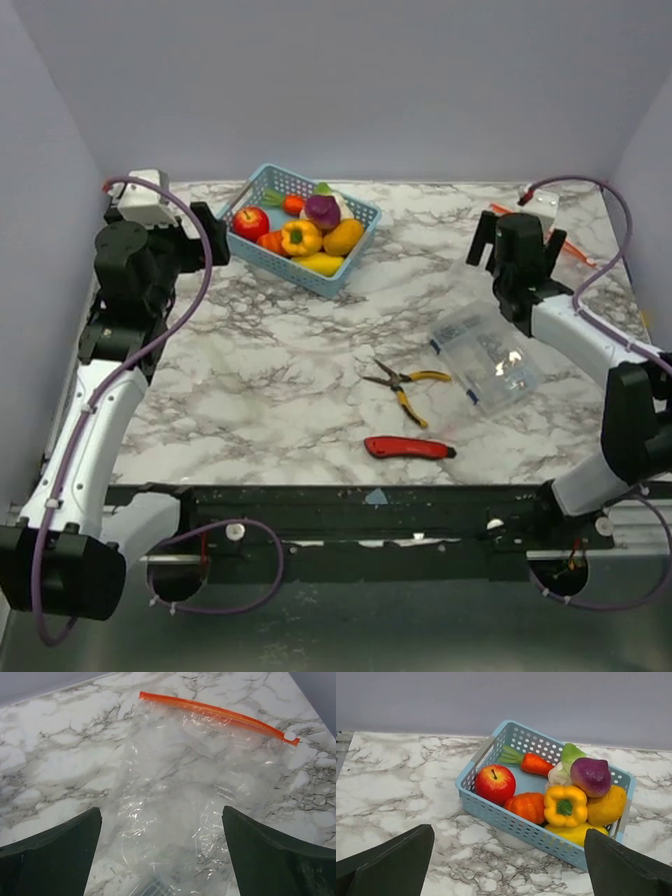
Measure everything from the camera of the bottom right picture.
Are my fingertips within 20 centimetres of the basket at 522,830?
nope
